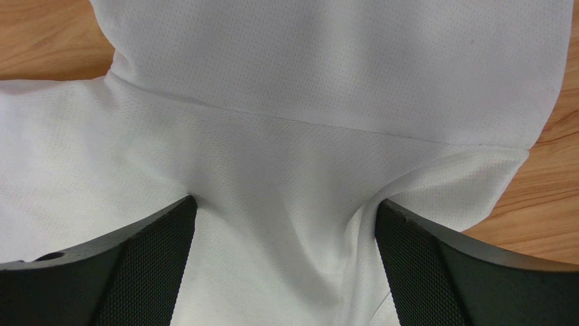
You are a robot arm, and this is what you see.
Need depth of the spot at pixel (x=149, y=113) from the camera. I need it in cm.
12.2 cm
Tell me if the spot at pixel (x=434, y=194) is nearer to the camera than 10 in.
yes
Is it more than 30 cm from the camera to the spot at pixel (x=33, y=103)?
no
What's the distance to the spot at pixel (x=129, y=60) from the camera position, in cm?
11.3 cm
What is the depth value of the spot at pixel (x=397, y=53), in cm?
11.4 cm
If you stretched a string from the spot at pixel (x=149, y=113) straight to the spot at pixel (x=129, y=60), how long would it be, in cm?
2.2 cm
